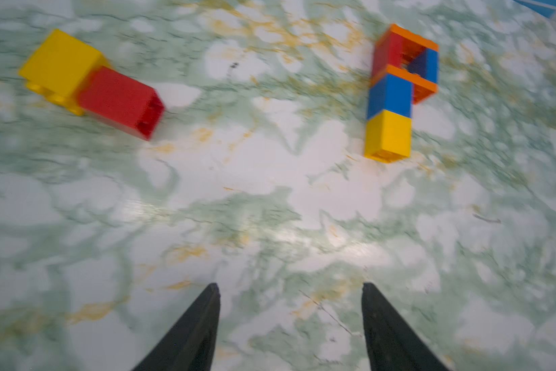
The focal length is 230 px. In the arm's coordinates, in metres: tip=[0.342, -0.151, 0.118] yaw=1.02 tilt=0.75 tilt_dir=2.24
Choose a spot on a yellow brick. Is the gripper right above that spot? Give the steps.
Yellow brick: pixel (62, 63)
Spot straight below the gripper: (248, 258)
Error right in the picture ≈ -0.137 m
Error up in the picture ≈ 0.129 m
Picture right, in the arm's axes = (cos(yaw), sin(yaw)) = (cos(1.02), sin(1.02)) = (0.523, 0.852)
Picture up, in the arm's axes = (-sin(yaw), cos(yaw)) = (-0.852, 0.523)
Move = error right × picture right + error up × picture up = -0.137 × (0.523, 0.852) + 0.129 × (-0.852, 0.523) = (-0.182, -0.049) m
Target = tip + move = (0.342, -0.151) + (-0.182, -0.049) = (0.160, -0.200) m
Distance to move = √((-0.182)² + (-0.049)²) = 0.188 m
Lined up (within 0.02 m)? 0.188 ≥ 0.02, so no
